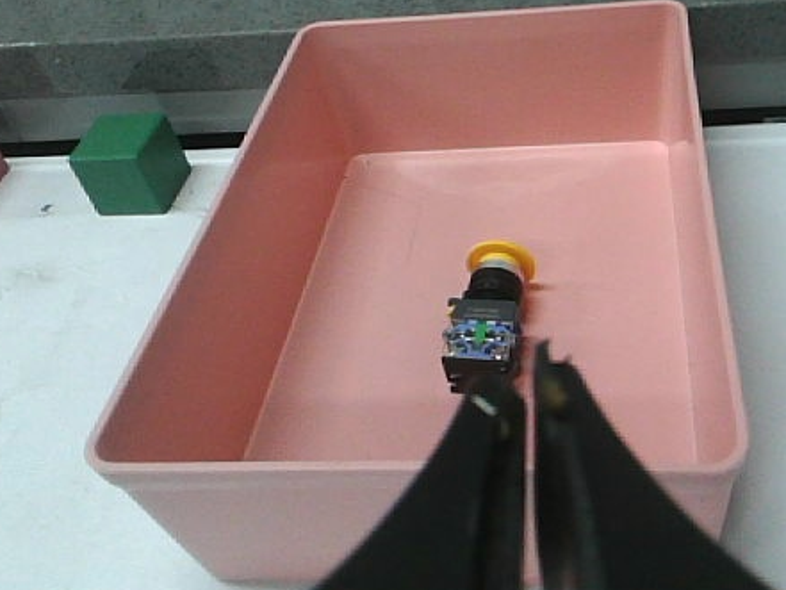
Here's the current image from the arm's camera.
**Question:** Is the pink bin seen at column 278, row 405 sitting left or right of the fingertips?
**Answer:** left

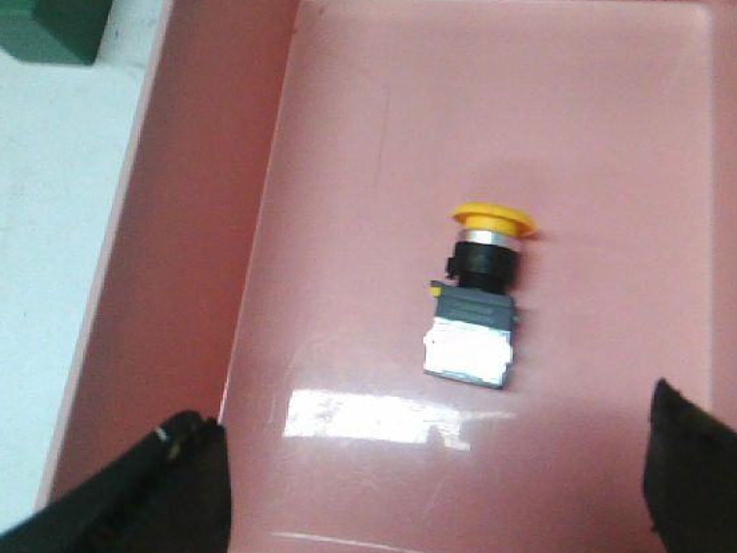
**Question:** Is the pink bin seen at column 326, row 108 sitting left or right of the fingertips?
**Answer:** left

